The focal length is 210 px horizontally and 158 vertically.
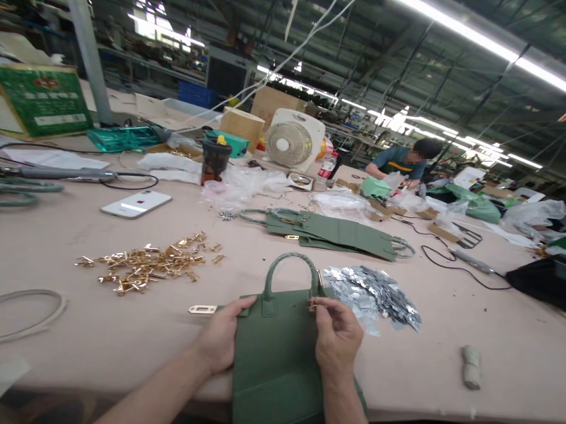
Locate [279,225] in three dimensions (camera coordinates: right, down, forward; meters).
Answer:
(-0.005, 0.054, 0.648)

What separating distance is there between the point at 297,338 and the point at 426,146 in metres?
1.839

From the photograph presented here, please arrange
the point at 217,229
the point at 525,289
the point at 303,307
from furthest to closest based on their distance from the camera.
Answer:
the point at 525,289 > the point at 217,229 > the point at 303,307

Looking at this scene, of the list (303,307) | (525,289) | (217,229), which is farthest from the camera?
(525,289)

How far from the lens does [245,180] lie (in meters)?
0.763

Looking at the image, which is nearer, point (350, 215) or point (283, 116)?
point (350, 215)

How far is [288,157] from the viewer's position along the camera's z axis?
1.165 meters

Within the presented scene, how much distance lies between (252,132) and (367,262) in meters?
1.047

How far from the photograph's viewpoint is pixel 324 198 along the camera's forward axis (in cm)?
90.4

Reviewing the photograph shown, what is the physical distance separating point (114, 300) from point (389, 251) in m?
0.712

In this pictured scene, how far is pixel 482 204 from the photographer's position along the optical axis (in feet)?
4.938

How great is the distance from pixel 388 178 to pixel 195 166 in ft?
3.163

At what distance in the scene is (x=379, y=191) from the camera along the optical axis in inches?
40.21

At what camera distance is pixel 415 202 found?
1160 mm

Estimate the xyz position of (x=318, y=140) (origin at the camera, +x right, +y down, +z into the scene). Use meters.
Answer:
(0.182, -0.470, 1.053)

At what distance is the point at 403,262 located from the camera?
66.4 centimetres

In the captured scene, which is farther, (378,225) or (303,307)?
(378,225)

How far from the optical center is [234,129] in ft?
3.786

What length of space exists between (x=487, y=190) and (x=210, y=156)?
2.803 metres

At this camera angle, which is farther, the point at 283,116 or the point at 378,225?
the point at 283,116

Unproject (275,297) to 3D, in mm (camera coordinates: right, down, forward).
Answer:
(-11, 199, 367)

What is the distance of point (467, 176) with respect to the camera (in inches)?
77.85

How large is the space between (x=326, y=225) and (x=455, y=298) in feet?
1.659
